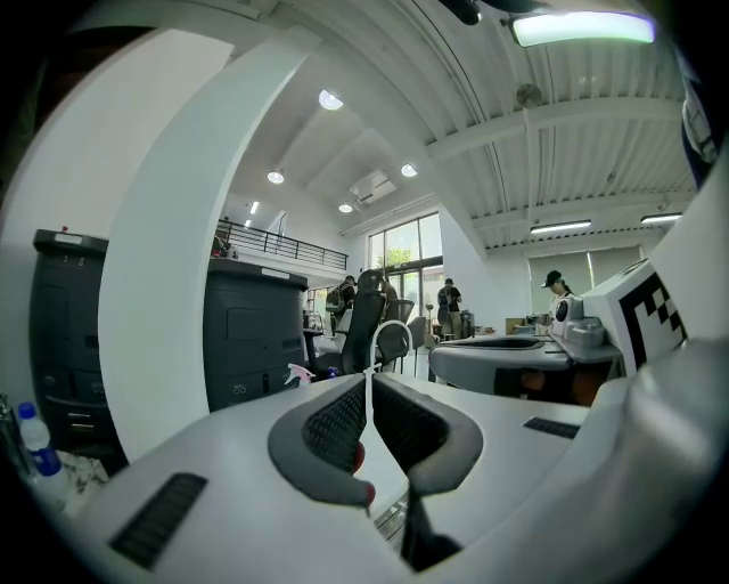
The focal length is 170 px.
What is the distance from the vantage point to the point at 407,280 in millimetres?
6158

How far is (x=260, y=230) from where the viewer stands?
209.59 inches

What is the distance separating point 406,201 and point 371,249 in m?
2.523

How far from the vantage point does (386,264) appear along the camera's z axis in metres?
6.784

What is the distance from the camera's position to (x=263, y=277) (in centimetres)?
58.9

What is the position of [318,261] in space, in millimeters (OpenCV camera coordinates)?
(-1977, -1233, 6966)

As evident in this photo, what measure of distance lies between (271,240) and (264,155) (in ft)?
9.314

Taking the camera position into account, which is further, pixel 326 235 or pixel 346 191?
pixel 326 235

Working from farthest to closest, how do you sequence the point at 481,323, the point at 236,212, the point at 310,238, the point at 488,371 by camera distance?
1. the point at 310,238
2. the point at 236,212
3. the point at 481,323
4. the point at 488,371

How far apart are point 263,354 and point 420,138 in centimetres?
213.6

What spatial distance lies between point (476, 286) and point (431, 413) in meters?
5.324

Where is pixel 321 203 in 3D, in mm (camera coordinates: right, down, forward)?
(-1845, -3684, 6638)

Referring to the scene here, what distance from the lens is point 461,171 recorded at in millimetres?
1719

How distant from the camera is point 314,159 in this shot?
431.9 centimetres

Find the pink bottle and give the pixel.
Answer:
[299, 374]

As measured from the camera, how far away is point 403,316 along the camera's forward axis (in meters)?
1.666

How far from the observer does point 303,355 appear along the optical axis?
81.6cm

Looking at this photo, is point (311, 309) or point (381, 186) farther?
point (311, 309)
